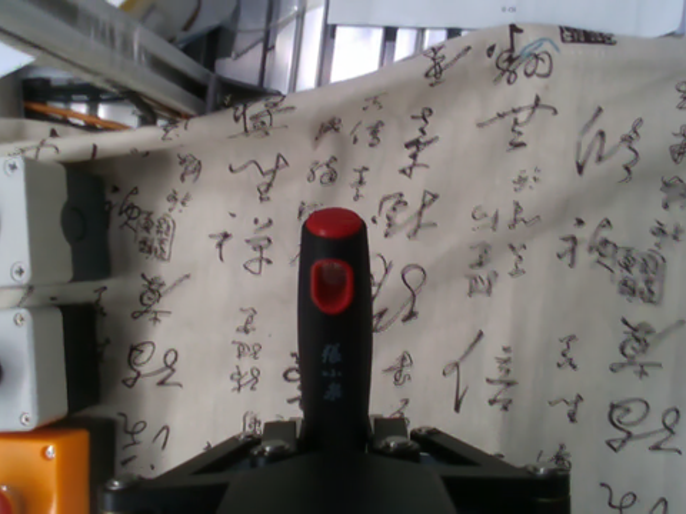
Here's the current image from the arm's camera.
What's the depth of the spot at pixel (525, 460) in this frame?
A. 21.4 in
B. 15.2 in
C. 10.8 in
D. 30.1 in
B.

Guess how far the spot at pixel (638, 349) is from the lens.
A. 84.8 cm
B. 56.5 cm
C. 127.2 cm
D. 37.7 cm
D.

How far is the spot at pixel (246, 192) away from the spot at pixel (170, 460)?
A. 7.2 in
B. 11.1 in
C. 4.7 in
A.

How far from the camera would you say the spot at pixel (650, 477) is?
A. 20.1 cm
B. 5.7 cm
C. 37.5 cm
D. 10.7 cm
C.

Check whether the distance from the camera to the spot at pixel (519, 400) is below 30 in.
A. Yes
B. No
A.

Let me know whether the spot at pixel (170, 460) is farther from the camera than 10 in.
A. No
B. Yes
B.

